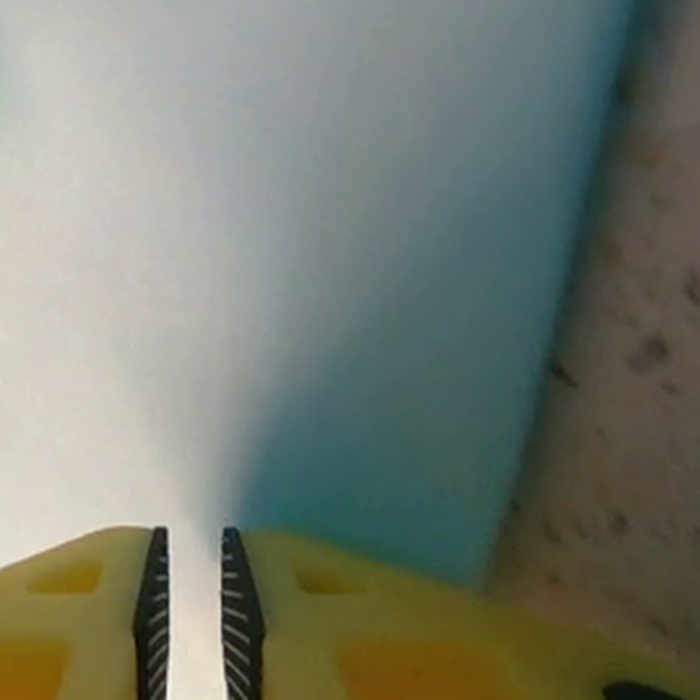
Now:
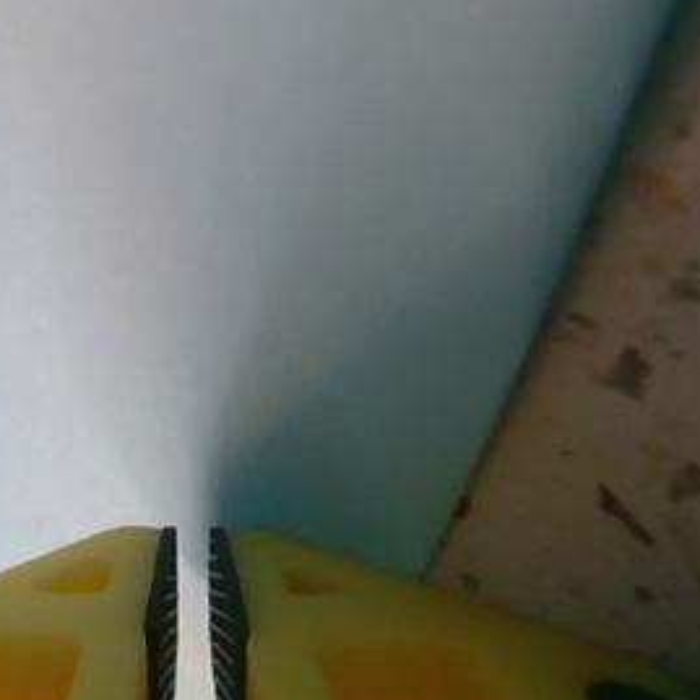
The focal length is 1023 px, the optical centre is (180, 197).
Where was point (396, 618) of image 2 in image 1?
on the gripper
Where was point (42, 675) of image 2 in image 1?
on the gripper
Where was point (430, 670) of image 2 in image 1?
on the gripper
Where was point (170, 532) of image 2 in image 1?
on the gripper
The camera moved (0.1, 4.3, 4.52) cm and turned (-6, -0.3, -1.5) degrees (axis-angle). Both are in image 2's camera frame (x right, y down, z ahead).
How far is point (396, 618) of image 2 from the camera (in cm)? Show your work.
Match in image 1: it moves with the camera, so can't triangulate
Depth by eye ≈ 7.1 cm
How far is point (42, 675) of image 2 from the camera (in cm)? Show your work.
Match in image 1: it moves with the camera, so can't triangulate
Depth by eye ≈ 6.8 cm
